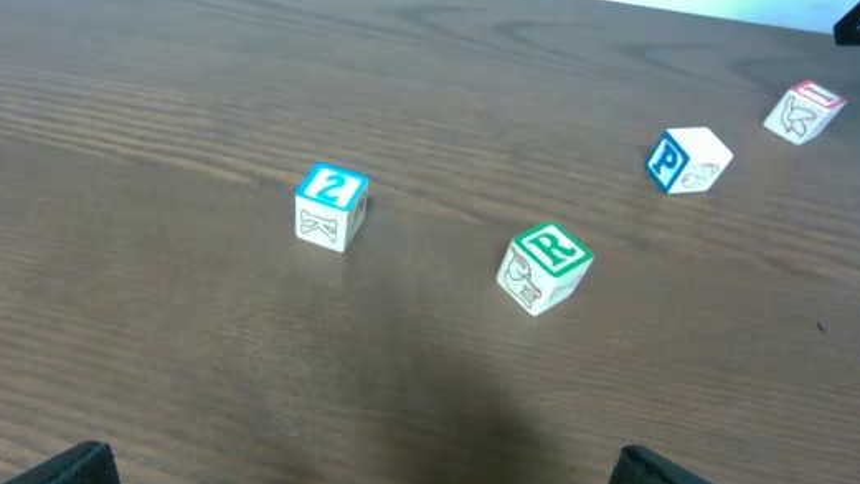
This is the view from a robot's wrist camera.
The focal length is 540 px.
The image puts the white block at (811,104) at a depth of 370 mm.
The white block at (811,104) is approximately 33 mm in width.
